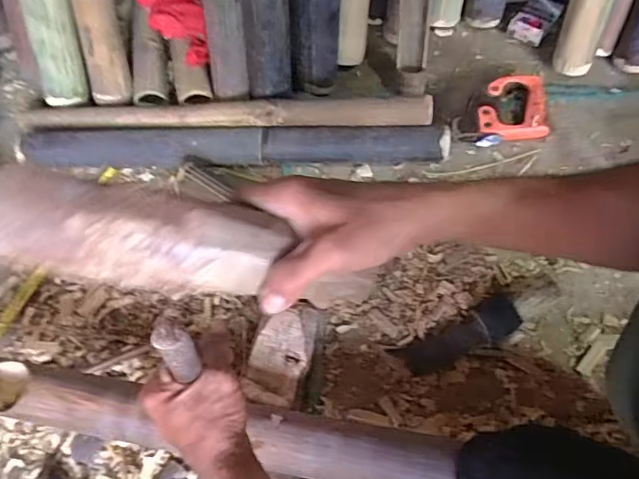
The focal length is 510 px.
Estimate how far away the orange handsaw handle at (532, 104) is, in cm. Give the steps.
Edges: (477, 109), (547, 109)
Physical span ≈ 11.1 cm
Span in pixels = 547 - 477 = 70 px
Depth = focal length × physical span / span in pixels = 510 × 11.1 / 70 = 80.9 cm
